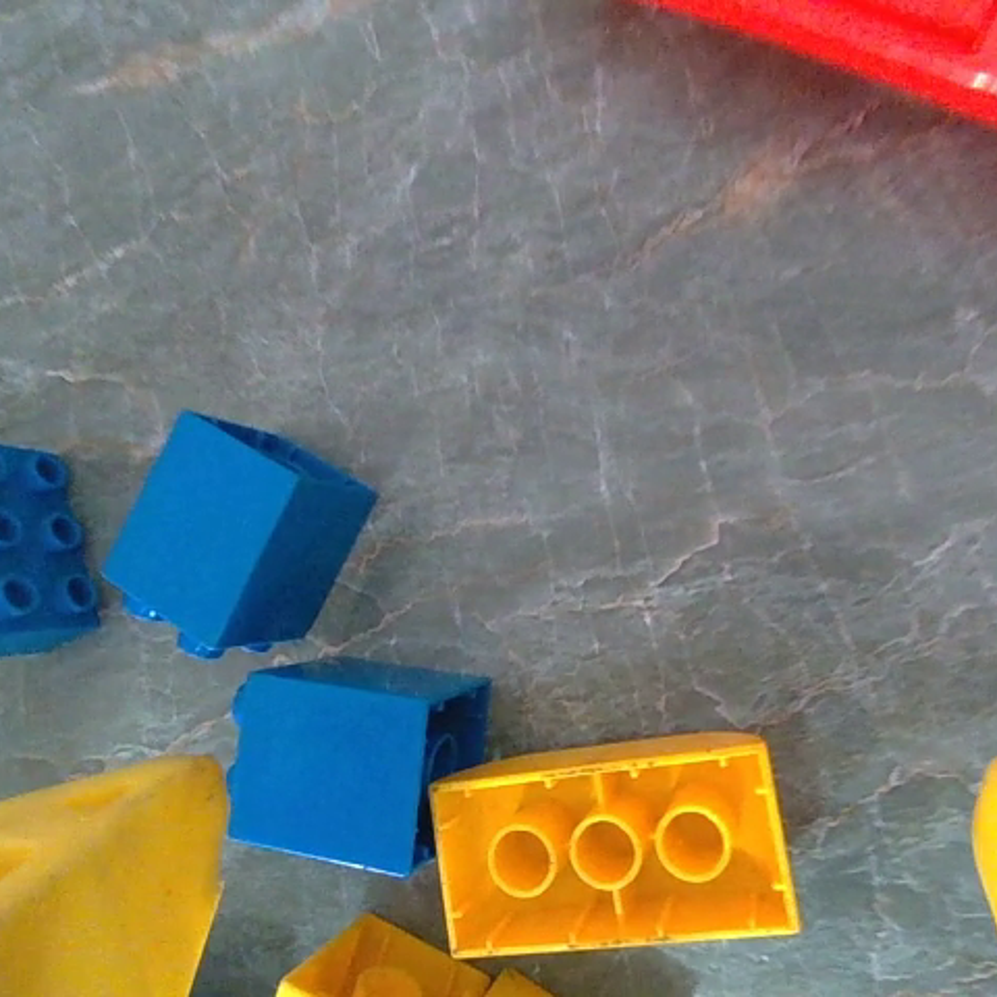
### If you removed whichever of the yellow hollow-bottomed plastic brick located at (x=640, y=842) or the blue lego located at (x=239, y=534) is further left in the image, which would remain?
the yellow hollow-bottomed plastic brick

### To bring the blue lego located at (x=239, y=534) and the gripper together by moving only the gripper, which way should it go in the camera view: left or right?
left

